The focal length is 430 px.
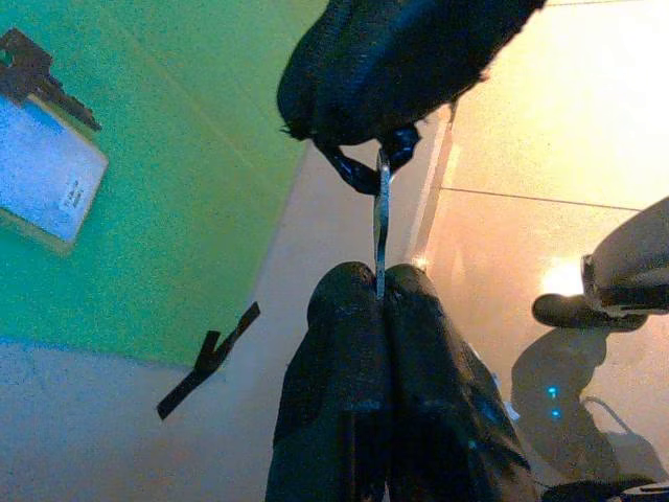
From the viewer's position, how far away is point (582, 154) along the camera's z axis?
2.724 ft

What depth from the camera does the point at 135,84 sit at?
0.822 feet

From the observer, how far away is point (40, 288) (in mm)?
223

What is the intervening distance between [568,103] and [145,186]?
0.890m

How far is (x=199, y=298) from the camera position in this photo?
1.101ft

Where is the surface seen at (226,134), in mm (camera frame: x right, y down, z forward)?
(-85, -92, 327)

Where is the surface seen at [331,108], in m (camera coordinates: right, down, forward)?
(-0.001, -0.029, 0.084)

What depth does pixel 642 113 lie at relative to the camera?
0.805 meters

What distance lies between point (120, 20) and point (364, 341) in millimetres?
253

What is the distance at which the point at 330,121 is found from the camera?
87 millimetres

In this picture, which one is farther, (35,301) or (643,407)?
(643,407)

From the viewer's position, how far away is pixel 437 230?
0.894 m

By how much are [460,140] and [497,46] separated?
90.3 centimetres

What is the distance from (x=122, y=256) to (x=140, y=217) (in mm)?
27

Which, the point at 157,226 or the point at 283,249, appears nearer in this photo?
the point at 157,226

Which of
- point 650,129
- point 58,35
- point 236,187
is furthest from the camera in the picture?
point 650,129

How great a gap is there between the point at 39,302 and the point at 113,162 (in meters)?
0.086

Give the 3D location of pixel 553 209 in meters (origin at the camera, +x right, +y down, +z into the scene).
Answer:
(0.421, -0.086, 0.823)

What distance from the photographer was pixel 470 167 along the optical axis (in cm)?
91.2

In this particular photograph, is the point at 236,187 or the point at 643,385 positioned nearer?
the point at 236,187

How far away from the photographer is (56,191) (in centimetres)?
21.5

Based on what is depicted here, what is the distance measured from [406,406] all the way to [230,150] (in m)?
0.306

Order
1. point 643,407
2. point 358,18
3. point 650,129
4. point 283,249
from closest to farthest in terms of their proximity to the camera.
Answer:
1. point 358,18
2. point 283,249
3. point 643,407
4. point 650,129
